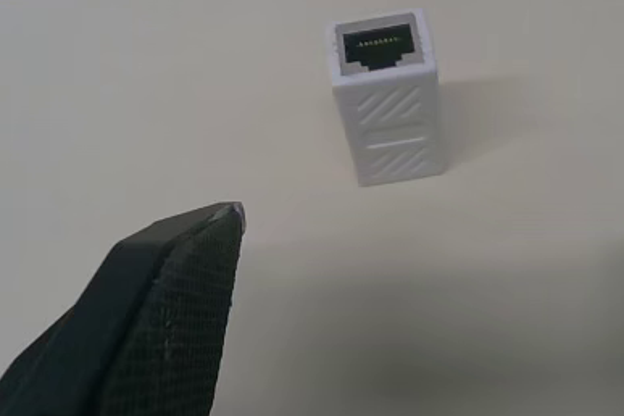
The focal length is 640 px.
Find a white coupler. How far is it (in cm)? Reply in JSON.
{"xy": [382, 97], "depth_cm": 12.4}
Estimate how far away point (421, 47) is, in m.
0.125
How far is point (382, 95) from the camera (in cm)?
12.4
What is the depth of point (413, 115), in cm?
13.0
